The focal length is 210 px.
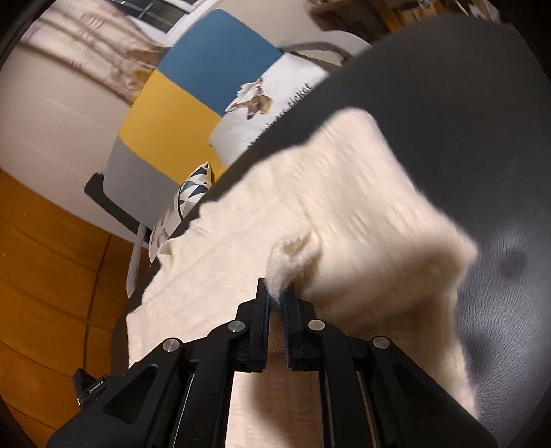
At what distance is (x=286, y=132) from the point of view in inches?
9.33

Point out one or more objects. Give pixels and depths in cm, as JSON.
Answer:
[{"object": "grey-yellow-blue panelled headboard", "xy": [179, 114], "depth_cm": 73.3}, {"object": "white printed pillow", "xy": [269, 103], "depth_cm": 56.8}]

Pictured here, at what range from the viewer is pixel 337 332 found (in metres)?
0.072

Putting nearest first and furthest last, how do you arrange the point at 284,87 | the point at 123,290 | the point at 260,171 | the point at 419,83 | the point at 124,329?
the point at 419,83
the point at 260,171
the point at 124,329
the point at 284,87
the point at 123,290

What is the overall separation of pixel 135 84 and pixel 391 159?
1.163m

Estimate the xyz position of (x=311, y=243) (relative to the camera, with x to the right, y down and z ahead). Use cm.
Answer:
(2.4, 0.8, 12.8)

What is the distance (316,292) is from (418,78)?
208 millimetres

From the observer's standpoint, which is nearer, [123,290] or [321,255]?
[321,255]

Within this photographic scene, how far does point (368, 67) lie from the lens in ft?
0.588

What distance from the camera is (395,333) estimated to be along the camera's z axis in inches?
3.21

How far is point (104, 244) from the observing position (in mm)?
1225

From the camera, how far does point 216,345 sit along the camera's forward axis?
0.216 ft

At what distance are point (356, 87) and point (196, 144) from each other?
0.803 m

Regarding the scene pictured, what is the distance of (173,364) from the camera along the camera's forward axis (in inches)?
2.15

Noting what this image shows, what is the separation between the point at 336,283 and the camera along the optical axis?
0.110 m

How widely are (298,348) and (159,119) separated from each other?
98.1 cm

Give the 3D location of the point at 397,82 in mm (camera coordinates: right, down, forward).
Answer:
(121, -143, 140)

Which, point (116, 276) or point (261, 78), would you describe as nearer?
point (261, 78)
